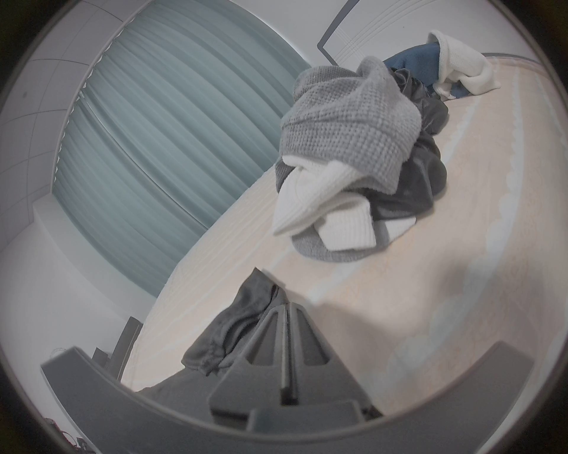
- How far does the camera sit from pixel (191, 144)? Roughly is fine. Write numbers in words.
- One hundred ten centimetres
- How far does the camera sit from pixel (393, 147)? Roughly is fine. Write numbers in words.
- Six centimetres
- How far does the camera sit from pixel (207, 248)? Roughly is fine. Write numbers in words.
- Fifty-nine centimetres
- How far does the camera sit from pixel (398, 201)? Roughly is fine. Write numbers in words.
- Nine centimetres
- How far does the camera sit from pixel (293, 200)? Roughly is fine. Write numbers in words.
- Eleven centimetres
